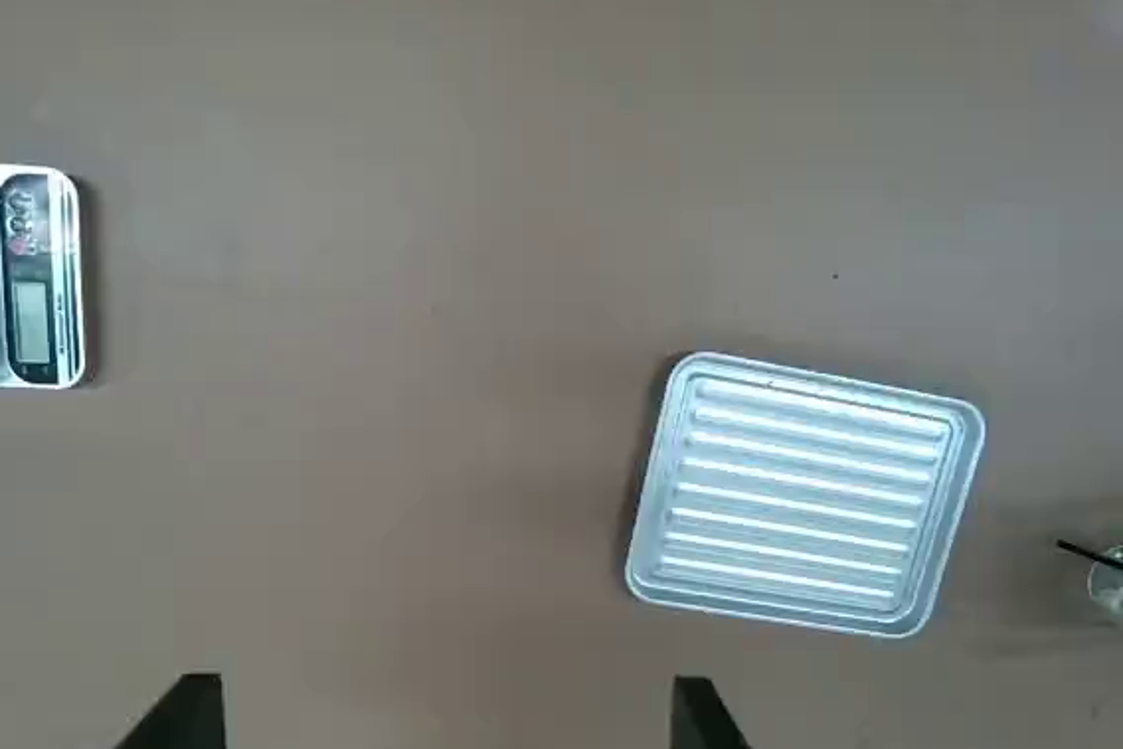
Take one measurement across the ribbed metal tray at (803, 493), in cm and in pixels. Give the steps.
True size ≈ 19.9 cm
Edges: (782, 620), (829, 376)
Size in the image = √((829 - 782)² + (620 - 376)²) = 248 px
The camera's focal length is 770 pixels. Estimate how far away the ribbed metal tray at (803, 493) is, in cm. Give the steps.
Depth = focal length × true size / size in the image = 770 × 19.9 / 248 = 61.8 cm
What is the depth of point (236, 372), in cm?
55.5
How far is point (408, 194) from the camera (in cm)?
53.8
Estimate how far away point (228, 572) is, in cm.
58.4
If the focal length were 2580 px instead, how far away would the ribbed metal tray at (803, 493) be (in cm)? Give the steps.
Depth = focal length × true size / size in the image = 2580 × 19.9 / 248 = 207.0 cm
